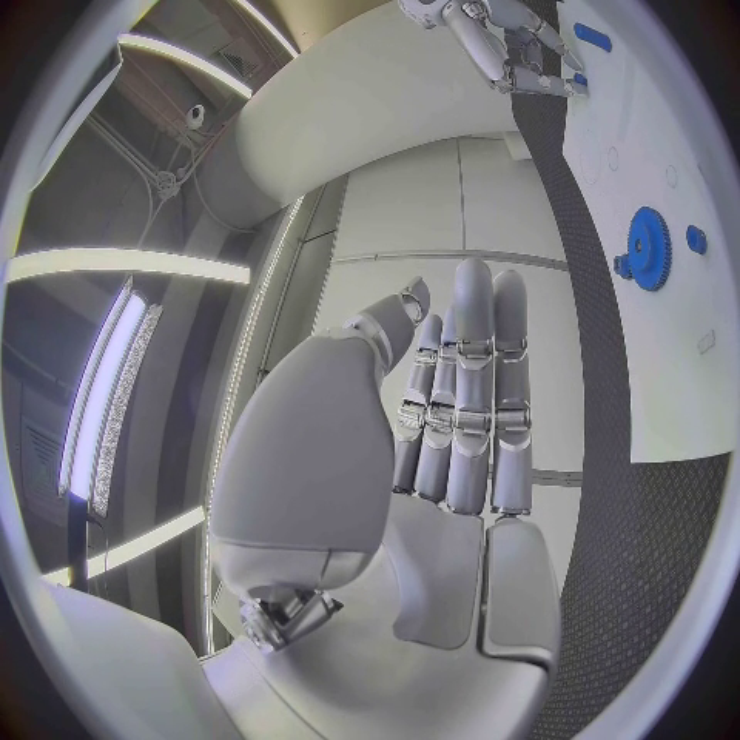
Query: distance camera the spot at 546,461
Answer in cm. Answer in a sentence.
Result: From the lens, the spot at 546,461 is about 68.3 centimetres away.
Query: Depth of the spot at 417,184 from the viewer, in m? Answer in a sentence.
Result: Along the camera's viewing axis, the spot at 417,184 is 1.196 metres out.
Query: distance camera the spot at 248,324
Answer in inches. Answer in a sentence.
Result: The spot at 248,324 lies at roughly 57.3 inches from the camera.
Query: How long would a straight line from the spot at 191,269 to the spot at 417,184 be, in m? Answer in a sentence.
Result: The real-world distance between the spot at 191,269 and the spot at 417,184 is approximately 1.487 metres.
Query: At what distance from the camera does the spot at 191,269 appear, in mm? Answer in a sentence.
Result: Seen from the camera, the spot at 191,269 lies at a depth of 893 millimetres.
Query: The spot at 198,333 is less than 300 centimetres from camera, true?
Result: yep
